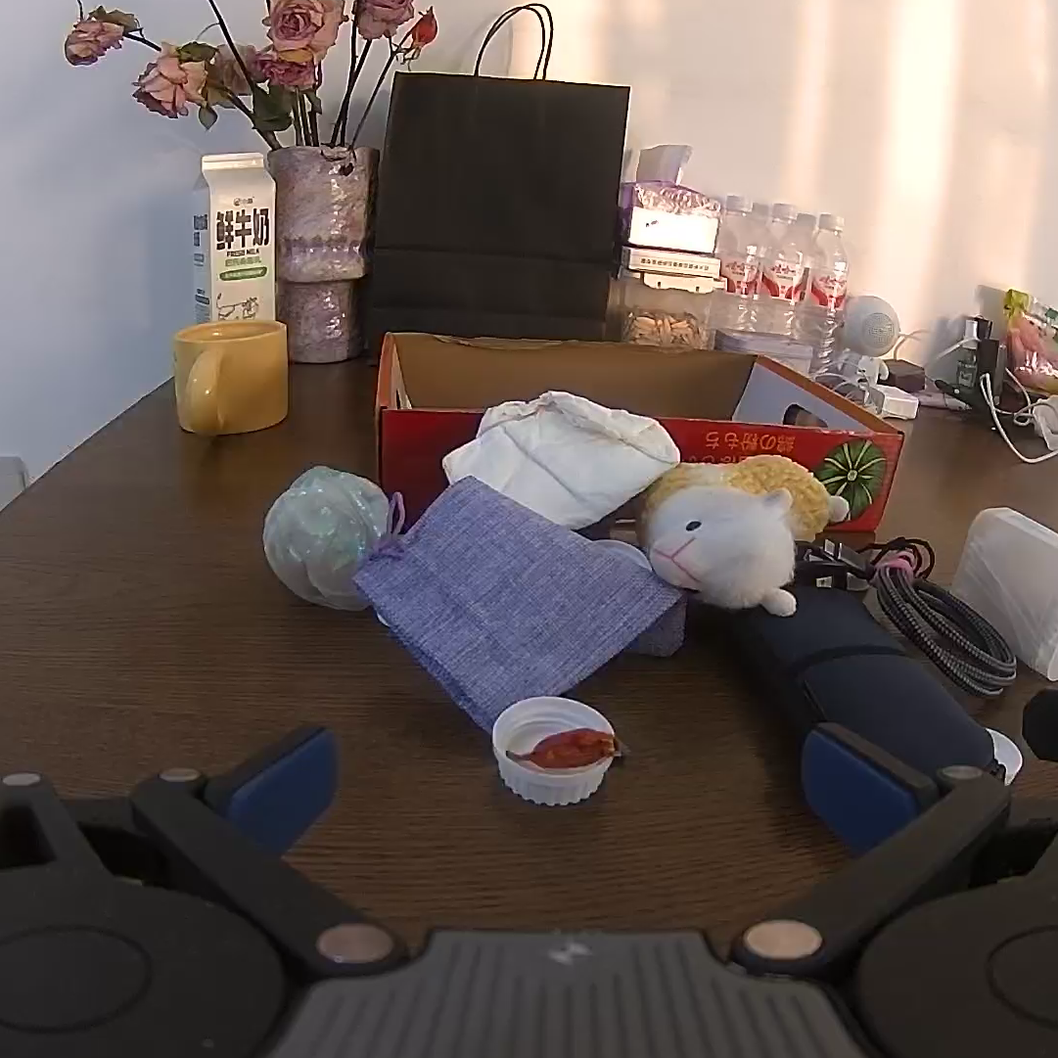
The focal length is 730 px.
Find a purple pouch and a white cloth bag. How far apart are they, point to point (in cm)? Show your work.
Purple pouch: pixel (519, 593), depth ≈ 28.4 cm
White cloth bag: pixel (568, 456), depth ≈ 35.5 cm
Difference across the image ≈ 6.5 cm
Depth difference = 35.5 − 28.4 = 7.1 cm
Distance = √(difference across the image² + depth difference²) = √(6.5² + 7.1²) = 9.6 cm
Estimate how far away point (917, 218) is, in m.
0.86
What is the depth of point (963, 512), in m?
0.54
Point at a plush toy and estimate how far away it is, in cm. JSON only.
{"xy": [724, 534], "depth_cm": 29.9}
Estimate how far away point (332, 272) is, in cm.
70.9
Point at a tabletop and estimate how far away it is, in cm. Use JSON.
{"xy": [88, 603], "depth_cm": 30.5}
